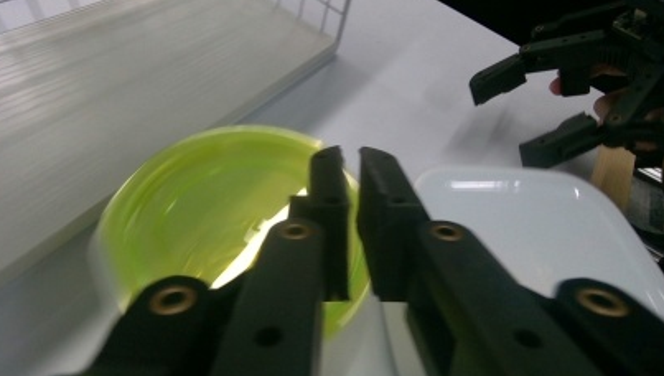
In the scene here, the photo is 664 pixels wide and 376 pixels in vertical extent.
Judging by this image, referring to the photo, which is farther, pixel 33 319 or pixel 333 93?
pixel 333 93

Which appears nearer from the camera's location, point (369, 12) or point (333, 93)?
point (333, 93)

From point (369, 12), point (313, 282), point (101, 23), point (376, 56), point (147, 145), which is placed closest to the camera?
point (313, 282)

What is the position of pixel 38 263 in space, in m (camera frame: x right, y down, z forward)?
(-0.142, 0.036, 0.169)

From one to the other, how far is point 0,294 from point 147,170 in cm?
8.8

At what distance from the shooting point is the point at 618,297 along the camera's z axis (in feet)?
0.20

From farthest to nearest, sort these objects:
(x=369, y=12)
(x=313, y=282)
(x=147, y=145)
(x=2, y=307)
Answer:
(x=369, y=12) → (x=147, y=145) → (x=2, y=307) → (x=313, y=282)

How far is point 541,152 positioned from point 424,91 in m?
0.14

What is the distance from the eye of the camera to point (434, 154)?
0.28m

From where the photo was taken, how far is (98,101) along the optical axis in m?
0.22

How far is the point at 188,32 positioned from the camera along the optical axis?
0.28 metres

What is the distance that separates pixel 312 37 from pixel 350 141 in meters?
0.11

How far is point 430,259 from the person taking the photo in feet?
0.22

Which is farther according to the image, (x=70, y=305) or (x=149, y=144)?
(x=149, y=144)

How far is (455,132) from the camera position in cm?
30.3

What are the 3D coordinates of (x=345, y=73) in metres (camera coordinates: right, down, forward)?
(0.011, -0.101, 0.314)

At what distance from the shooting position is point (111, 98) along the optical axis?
22.5 cm

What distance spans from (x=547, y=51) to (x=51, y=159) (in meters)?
0.32

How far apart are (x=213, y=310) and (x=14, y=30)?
295mm

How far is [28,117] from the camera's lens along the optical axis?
0.20 m

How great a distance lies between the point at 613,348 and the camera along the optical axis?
0.05m

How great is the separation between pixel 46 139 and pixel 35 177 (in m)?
0.03

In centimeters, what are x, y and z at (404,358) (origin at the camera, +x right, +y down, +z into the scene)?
(3.8, 9.0, 18.8)
